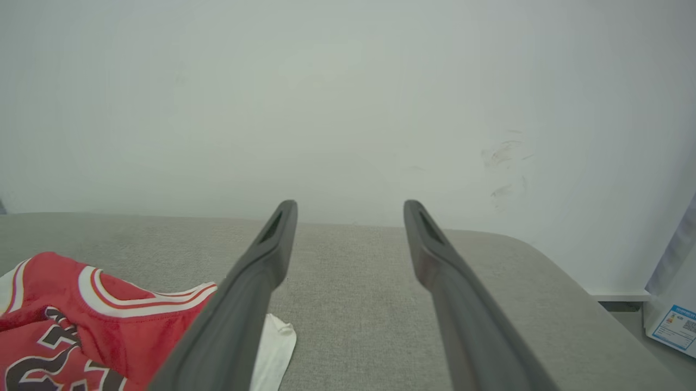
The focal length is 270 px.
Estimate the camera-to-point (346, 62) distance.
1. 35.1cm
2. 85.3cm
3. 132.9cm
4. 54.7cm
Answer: 4
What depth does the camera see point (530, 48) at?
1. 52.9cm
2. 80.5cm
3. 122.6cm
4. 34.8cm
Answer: 1
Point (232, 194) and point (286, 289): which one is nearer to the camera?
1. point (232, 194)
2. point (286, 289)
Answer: 2
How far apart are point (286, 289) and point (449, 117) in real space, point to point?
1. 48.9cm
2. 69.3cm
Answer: 1
